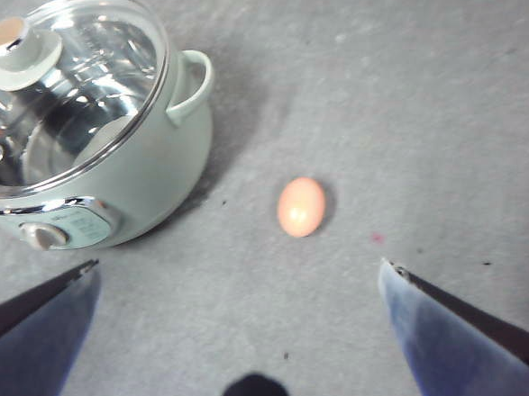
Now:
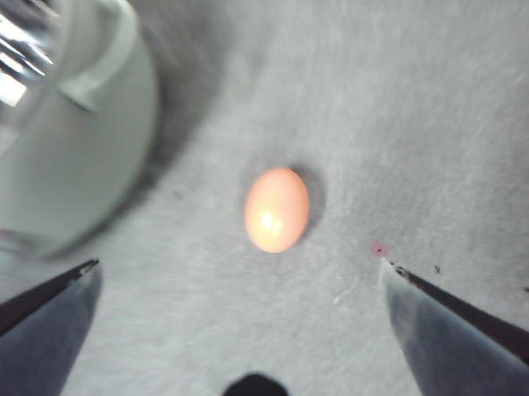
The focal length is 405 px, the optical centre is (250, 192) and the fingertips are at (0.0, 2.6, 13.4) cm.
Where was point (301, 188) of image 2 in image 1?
[319, 193]
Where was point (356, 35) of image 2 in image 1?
[357, 94]
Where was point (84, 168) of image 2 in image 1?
[166, 169]
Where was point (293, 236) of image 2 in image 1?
[313, 224]
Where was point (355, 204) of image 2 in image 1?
[358, 207]
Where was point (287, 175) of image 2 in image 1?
[310, 182]
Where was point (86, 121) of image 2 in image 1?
[173, 135]
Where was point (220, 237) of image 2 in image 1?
[256, 231]
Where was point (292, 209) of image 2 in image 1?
[313, 203]
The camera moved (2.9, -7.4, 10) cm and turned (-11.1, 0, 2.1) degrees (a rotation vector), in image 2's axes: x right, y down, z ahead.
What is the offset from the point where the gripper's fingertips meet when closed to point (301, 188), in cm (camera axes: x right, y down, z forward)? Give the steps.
In image 1: (319, 193)
Lens distortion: small
With the camera's turn undone = (319, 193) rotated by (11.1, 0, -2.1) degrees = (319, 111)
Disparity in y = 111 - 188 = -77 px
Pixels from centre = 111 - 192 = -81 px
Depth = (focal length × move down - pixels from centre × move ahead) / disparity = (405 × (-7.4) - (-81) × 10) / (-77) = (-2997 - (-810)) / (-77) = -2187 / (-77) = 28.4 cm
Right of the camera = (x - centre x) × depth / focal length = (301 - 250) × 28.4 / 405 = 3.6 cm
Down from the camera = (y - centre y) × depth / focal length = (188 - 192) × 28.4 / 405 = -0.3 cm
From the fingertips = (right, down, depth) - fingertips = (3.6, -0.3, 28.4) - (0.0, 2.6, 13.4) = (3.6, -2.9, 15.0) cm
Between the fingers? no
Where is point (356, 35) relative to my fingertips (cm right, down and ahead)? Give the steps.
In image 1: (357, 94)
Lens distortion: small
With the camera's turn undone = (357, 94) rotated by (11.1, 0, -2.1) degrees = (359, 1)
Disparity in y = 1 - 35 = -34 px
Pixels from centre = 1 - 192 = -191 px
Depth = (focal length × move down - pixels from centre × move ahead) / disparity = (405 × (-7.4) - (-191) × 10) / (-34) = (-2997 - (-1910)) / (-34) = -1087 / (-34) = 32.0 cm
Right of the camera = (x - centre x) × depth / focal length = (356 - 250) × 32.0 / 405 = 8.4 cm
Down from the camera = (y - centre y) × depth / focal length = (35 - 192) × 32.0 / 405 = -12.4 cm
From the fingertips = (right, down, depth) - fingertips = (8.4, -12.4, 32.0) - (0.0, 2.6, 13.4) = (8.4, -15.0, 18.6) cm
Between the fingers? no
